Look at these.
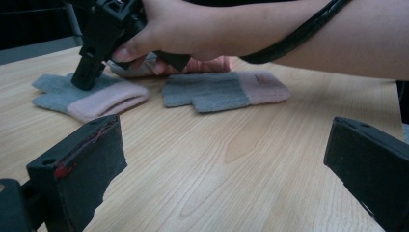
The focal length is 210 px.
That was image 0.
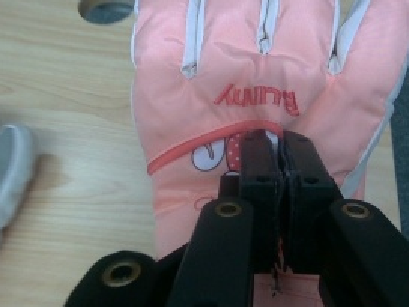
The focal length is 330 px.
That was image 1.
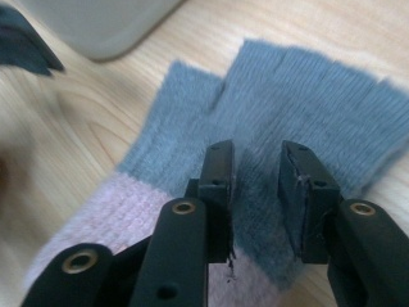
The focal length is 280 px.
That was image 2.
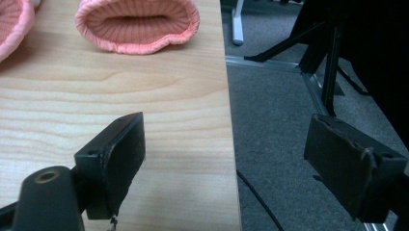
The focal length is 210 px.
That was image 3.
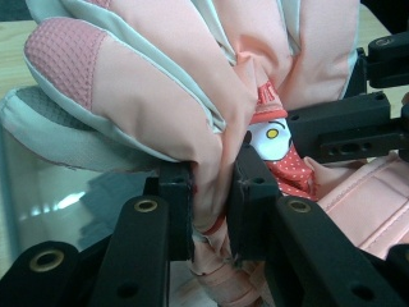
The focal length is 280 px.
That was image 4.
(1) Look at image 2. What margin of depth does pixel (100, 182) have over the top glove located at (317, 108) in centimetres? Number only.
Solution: 4.9
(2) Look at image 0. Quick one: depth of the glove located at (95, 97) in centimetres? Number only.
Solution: 25.3
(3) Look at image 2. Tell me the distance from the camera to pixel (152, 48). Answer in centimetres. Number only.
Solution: 18.9
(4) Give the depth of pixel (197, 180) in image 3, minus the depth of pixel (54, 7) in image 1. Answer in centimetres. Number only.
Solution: -18.2
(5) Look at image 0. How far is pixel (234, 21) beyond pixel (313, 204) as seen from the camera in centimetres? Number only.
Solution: 6.3
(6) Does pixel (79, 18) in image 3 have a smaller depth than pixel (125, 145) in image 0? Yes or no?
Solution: yes
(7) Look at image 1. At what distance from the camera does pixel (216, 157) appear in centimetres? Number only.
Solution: 10.5
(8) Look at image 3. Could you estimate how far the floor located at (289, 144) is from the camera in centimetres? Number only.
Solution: 91.0
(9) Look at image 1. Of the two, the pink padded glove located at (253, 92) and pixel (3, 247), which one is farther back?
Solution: pixel (3, 247)
